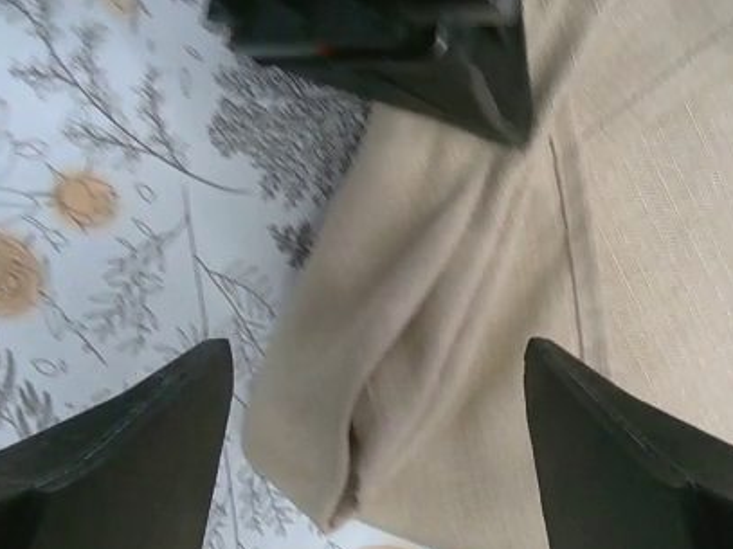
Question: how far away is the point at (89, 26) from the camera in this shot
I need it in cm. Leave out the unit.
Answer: 23

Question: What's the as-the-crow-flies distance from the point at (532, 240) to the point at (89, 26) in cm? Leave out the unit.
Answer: 16

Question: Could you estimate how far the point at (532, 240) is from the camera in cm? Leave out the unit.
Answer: 24

